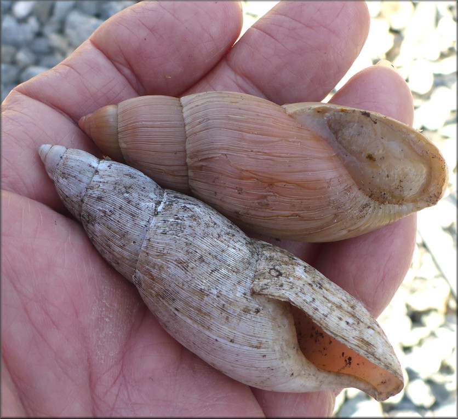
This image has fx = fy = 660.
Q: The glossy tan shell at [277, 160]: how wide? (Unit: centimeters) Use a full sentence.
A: The estimated width of the glossy tan shell at [277, 160] is 2.2 cm.
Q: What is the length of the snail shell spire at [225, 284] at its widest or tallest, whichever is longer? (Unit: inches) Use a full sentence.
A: Based on the photo, the length of the snail shell spire at [225, 284] is estimated at 2.8 in.
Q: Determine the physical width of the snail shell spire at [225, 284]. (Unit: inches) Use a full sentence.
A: To grasp the snail shell spire at [225, 284], the gripper must open about 0.8 in.
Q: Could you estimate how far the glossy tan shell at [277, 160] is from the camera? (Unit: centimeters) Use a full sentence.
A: Along the camera's viewing axis, the glossy tan shell at [277, 160] is 11.2 cm out.
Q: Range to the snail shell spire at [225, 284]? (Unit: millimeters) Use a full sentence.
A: The snail shell spire at [225, 284] lies at roughly 108 mm from the camera.
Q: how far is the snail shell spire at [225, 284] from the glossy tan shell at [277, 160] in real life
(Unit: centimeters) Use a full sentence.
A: Going straight from the glossy tan shell at [277, 160] to the snail shell spire at [225, 284] covers 2.3 cm.
